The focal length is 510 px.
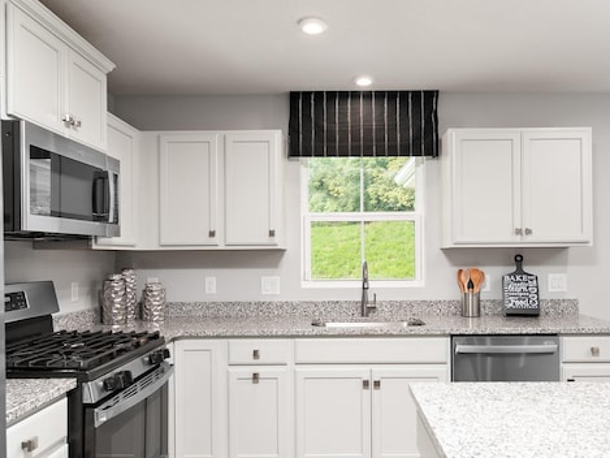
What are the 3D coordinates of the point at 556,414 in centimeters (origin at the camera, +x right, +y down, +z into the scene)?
(63, 46, 121)

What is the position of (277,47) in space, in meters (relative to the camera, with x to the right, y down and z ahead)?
(-0.14, -0.95, 2.71)

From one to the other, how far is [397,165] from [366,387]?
5.19 ft

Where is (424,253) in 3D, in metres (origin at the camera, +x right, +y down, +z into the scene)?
(0.83, 0.17, 3.44)

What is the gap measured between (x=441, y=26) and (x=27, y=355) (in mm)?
2275

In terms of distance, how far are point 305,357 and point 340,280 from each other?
79 cm

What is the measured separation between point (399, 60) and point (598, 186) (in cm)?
169

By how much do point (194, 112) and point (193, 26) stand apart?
3.67ft

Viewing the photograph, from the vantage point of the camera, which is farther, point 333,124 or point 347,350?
point 333,124

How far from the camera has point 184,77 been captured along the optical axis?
320cm

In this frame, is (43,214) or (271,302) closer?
(43,214)

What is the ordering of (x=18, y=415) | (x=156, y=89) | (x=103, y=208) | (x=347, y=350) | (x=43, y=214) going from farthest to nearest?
(x=156, y=89) > (x=347, y=350) > (x=103, y=208) > (x=43, y=214) > (x=18, y=415)

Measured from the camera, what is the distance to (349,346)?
2.85 metres

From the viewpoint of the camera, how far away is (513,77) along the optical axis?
3.09m

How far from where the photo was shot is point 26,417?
5.01ft

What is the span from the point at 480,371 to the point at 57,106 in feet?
8.01

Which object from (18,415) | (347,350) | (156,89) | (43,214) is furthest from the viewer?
(156,89)

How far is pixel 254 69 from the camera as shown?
9.97 feet

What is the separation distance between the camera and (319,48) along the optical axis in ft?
8.88

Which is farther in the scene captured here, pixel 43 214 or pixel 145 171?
pixel 145 171

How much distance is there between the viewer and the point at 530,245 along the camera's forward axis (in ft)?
10.2

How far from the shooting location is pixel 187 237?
325 cm

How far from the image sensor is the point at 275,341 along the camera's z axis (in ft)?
9.46
